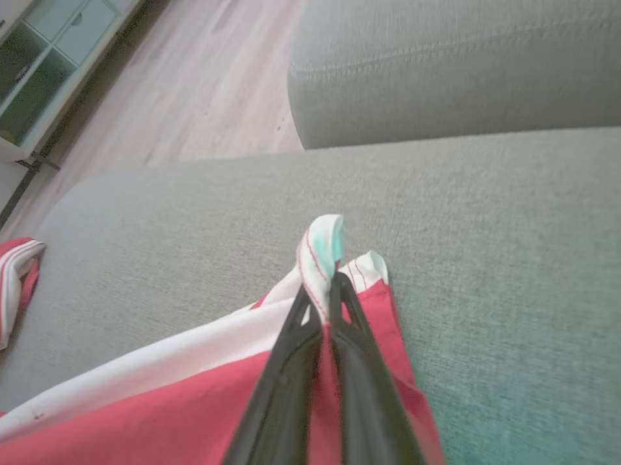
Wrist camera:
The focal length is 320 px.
Query: the camera and the spot at (229, 105) more than 600 millimeters apart?
Result: Yes.
Query: Report the point-to-point distance between the spot at (490, 270) and the spot at (21, 160). In mm, please.
Result: 2407 millimeters.
Query: Estimate the camera's range to the spot at (352, 170). In mm, please.
Result: 234 millimeters.
Query: How far does the camera sit from the spot at (134, 41) (mm)?
Result: 2167 millimeters.
Query: The spot at (21, 160) further away than the spot at (490, 270)?
Result: Yes.
